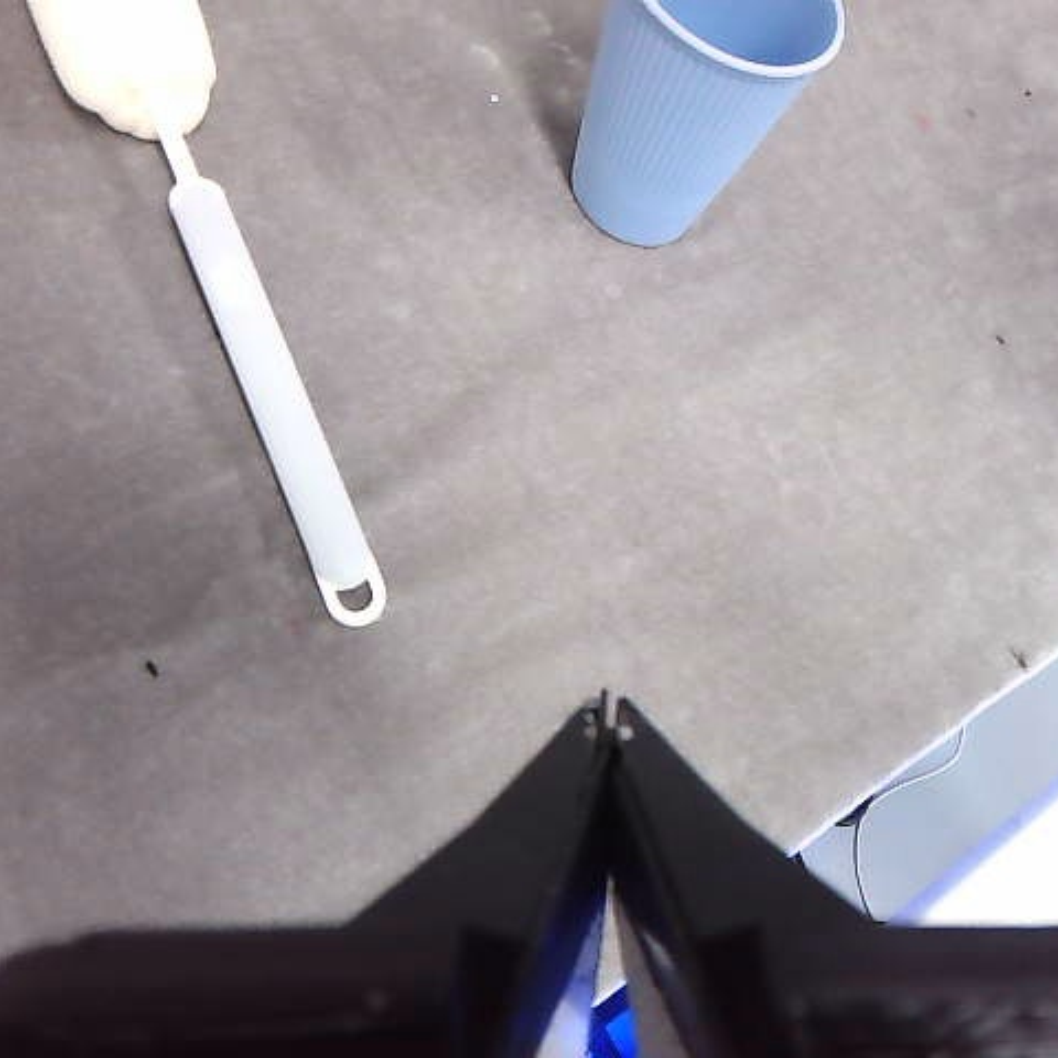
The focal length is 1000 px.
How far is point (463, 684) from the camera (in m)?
0.329
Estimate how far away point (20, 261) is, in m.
0.339
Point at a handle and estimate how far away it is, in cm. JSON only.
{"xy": [305, 463], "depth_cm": 32.9}
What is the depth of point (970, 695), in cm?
39.3
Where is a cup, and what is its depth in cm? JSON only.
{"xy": [695, 78], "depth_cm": 33.7}
